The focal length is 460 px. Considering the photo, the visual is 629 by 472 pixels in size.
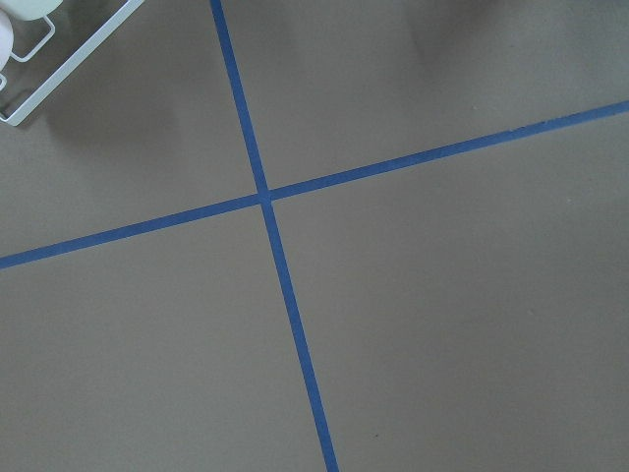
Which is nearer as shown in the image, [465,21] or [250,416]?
[250,416]

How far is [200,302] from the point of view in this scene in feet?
1.318

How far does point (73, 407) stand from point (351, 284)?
26.4 centimetres

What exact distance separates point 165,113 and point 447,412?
0.363m

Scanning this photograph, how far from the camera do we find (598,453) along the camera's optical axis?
1.282 feet

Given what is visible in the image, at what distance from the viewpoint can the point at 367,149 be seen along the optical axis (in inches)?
16.26

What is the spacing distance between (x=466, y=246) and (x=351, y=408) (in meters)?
0.174

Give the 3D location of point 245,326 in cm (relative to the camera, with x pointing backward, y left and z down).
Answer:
(-40.0, 6.1, 7.7)

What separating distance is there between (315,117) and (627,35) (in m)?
0.302

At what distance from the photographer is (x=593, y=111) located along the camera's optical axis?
41.7 centimetres

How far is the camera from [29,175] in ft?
1.346

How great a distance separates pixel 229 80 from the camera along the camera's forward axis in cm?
41.7

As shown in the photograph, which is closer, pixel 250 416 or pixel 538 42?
pixel 250 416

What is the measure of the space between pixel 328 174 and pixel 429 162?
92mm

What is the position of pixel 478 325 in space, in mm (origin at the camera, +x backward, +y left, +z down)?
(-400, -143, 76)

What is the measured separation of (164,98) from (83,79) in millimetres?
77

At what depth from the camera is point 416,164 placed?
41.2 cm

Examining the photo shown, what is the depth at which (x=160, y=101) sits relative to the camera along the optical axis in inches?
16.34

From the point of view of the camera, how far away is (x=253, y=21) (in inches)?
16.63

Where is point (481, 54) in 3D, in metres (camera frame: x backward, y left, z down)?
(-0.422, -0.153, -0.170)
